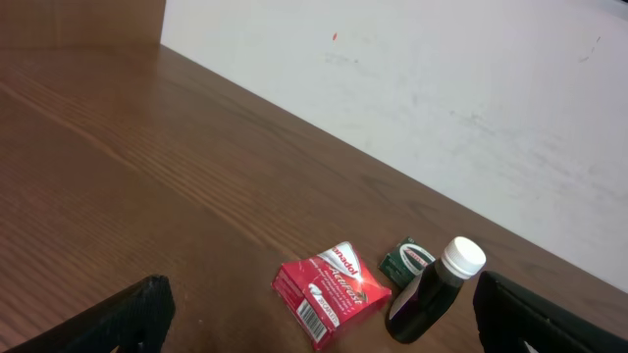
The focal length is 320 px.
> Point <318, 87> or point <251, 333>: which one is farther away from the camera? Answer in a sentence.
When point <318, 87> and point <251, 333> are compared by camera distance, the farther is point <318, 87>.
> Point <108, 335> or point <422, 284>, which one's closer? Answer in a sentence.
Of point <108, 335> and point <422, 284>, the one nearer the lens is point <108, 335>.
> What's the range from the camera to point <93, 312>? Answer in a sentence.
The range from the camera to point <93, 312> is 68 mm.
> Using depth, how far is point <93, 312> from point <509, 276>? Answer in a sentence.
Point <93, 312> and point <509, 276> are 531 mm apart.
